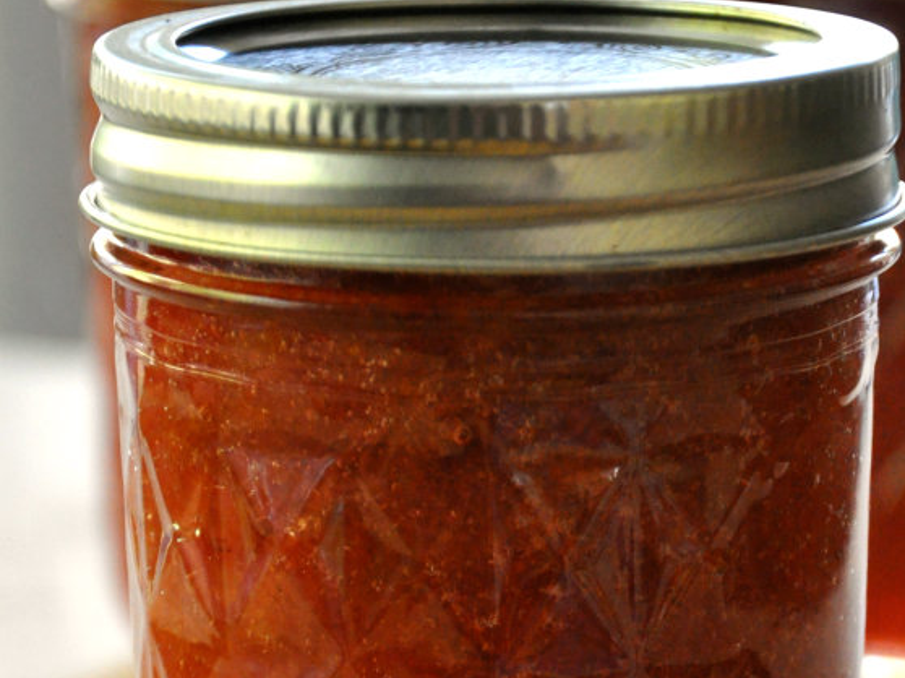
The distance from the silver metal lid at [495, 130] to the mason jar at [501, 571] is 1.6 in.
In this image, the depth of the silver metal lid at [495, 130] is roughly 11.9 in.
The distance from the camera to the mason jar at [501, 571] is 12.5 in.
